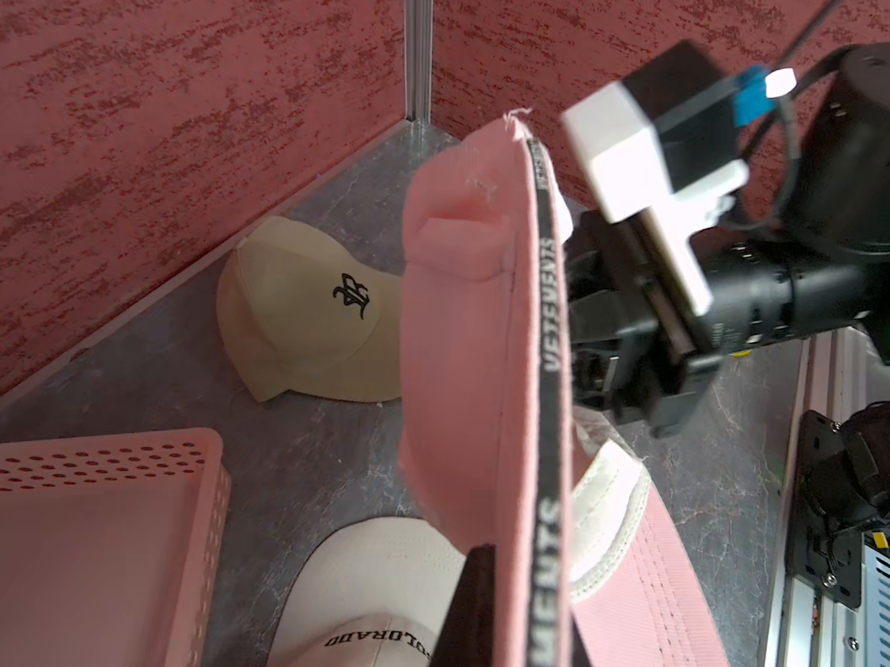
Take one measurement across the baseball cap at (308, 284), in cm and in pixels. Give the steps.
Physical size ~ 16.7 cm
Endpoints: (308, 225), (308, 393)
Apparent size = 393 - 225 = 168 px
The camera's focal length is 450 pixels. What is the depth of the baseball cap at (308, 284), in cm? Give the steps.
Depth = focal length * physical size / apparent size = 450 * 16.7 / 168 = 44.7 cm
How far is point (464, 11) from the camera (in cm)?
70.3
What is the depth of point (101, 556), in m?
0.365
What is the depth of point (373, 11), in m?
0.662
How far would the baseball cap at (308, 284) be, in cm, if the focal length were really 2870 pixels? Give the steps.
Depth = focal length * physical size / apparent size = 2870 * 16.7 / 168 = 285.3 cm
